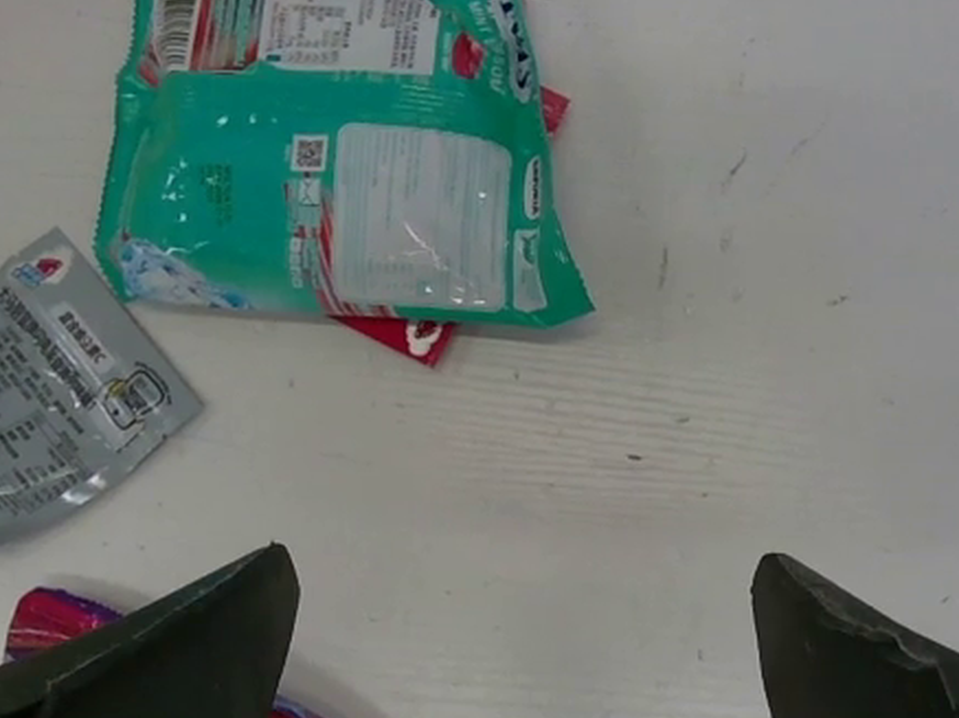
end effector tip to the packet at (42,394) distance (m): 0.249
